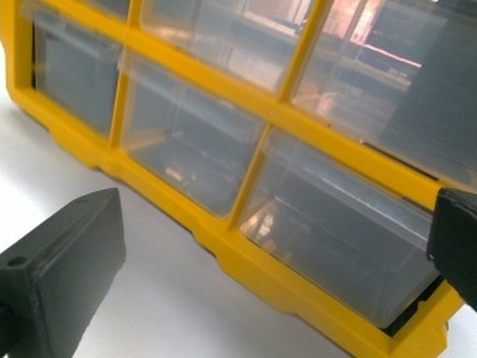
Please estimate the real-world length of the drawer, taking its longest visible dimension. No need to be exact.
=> 0.11 m
